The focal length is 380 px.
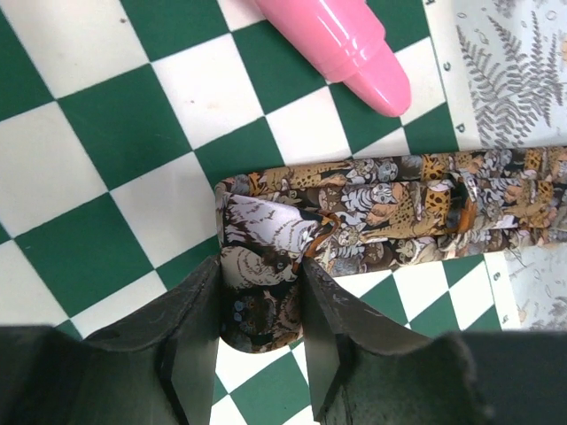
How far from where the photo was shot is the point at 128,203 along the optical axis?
0.486ft

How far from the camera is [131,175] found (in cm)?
14.8

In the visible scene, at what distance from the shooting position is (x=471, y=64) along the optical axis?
231 mm

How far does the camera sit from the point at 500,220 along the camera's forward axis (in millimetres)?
238

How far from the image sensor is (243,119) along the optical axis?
0.166 m

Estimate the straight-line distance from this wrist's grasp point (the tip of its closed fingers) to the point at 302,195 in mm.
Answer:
41

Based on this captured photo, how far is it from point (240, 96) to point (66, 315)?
114 mm

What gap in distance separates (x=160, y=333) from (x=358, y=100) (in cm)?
15.8

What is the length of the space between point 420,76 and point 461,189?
6.6 cm

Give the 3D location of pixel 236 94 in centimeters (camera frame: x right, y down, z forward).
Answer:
(-2.1, -5.1, 16.3)

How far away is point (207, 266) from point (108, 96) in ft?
0.245

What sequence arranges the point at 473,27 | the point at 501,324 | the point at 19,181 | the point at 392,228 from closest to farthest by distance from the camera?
the point at 19,181 < the point at 392,228 < the point at 473,27 < the point at 501,324

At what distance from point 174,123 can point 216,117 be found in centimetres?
1.8

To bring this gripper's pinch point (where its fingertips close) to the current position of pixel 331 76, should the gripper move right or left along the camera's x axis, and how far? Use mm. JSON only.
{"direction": "right", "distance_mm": 29}

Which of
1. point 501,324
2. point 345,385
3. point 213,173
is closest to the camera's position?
point 345,385

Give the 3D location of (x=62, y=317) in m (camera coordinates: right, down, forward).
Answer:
(-0.086, 0.041, 0.142)

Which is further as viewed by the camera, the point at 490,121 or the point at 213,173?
the point at 490,121

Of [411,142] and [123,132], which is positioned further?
[411,142]

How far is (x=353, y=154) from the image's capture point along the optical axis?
197 mm

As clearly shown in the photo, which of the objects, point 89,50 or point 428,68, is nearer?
point 89,50

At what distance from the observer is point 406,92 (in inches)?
7.03

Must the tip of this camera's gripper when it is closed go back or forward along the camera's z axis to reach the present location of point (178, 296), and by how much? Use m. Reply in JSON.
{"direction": "back", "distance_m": 0.051}

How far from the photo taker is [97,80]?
137 millimetres

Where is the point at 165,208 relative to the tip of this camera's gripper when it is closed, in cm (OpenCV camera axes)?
(-4.0, -2.2, 0.7)

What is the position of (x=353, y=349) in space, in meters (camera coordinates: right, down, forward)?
(0.011, 0.022, 0.061)

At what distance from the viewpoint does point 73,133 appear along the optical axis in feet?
0.447

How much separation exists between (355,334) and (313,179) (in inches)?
4.31
